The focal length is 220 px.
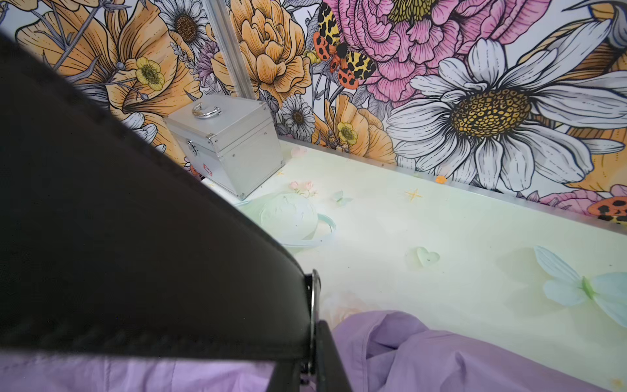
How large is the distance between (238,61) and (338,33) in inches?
13.59

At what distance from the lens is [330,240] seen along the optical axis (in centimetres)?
41.6

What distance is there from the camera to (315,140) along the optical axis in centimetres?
66.7

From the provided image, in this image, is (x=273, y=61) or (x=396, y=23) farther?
(x=273, y=61)

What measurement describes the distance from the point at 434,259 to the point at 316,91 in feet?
1.45

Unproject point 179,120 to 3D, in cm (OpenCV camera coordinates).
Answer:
(-30.0, -18.4, 51.3)

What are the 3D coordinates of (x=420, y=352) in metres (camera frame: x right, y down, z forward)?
(0.120, 0.146, 0.233)

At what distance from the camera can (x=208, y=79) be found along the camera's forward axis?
61.8cm

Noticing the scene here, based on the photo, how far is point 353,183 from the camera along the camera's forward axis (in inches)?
19.86

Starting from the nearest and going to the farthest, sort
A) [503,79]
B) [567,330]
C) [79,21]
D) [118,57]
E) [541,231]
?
[567,330], [503,79], [541,231], [79,21], [118,57]

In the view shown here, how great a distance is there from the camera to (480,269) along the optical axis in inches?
13.12

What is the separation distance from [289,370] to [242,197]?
0.49 metres

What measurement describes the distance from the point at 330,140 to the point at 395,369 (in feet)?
1.69

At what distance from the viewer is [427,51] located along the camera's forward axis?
0.36 metres

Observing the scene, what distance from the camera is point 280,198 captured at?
513 millimetres

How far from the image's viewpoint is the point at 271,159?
0.56 m

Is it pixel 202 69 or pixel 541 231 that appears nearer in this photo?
pixel 541 231
